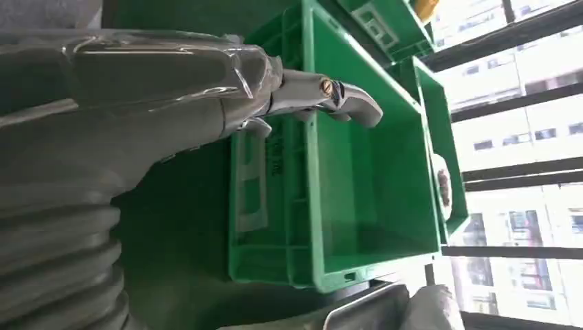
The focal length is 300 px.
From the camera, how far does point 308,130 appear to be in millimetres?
258

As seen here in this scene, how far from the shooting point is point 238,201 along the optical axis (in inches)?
12.17

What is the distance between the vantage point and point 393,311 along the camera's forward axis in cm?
38.2

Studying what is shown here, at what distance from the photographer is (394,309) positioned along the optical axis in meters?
0.38

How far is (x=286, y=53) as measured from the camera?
29.4 centimetres

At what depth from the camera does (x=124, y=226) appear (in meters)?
0.24
